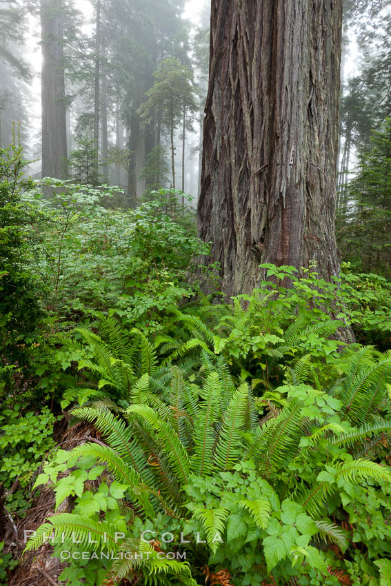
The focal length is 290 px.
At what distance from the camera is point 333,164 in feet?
12.7

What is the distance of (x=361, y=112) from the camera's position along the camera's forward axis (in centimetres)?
1342

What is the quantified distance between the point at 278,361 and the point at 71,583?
6.74ft

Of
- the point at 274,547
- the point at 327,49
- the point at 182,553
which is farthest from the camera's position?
the point at 327,49

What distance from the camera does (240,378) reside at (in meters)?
2.41

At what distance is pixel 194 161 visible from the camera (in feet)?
196

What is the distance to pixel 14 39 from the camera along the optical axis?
15672mm

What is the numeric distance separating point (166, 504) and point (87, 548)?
41 centimetres

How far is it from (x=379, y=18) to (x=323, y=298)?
56.6 feet

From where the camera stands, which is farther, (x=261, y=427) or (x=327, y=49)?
(x=327, y=49)

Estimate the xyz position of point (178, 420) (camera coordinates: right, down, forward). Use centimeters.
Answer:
(-11, 86, 193)

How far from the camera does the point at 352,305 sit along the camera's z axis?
420 cm

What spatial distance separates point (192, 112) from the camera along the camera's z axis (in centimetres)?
1564

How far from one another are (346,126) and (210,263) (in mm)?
14801

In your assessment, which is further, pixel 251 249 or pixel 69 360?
pixel 251 249

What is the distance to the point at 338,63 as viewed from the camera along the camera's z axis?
389 cm

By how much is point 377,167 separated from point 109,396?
811 centimetres

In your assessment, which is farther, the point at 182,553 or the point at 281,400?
the point at 281,400

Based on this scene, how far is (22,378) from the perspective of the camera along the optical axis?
92.9 inches

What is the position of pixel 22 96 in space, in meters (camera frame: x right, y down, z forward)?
(-19.98, -22.73, 32.94)

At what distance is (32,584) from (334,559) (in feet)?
5.18

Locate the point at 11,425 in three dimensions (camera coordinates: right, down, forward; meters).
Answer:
(-1.31, 0.94, 2.02)

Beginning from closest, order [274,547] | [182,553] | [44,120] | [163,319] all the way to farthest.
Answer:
1. [274,547]
2. [182,553]
3. [163,319]
4. [44,120]
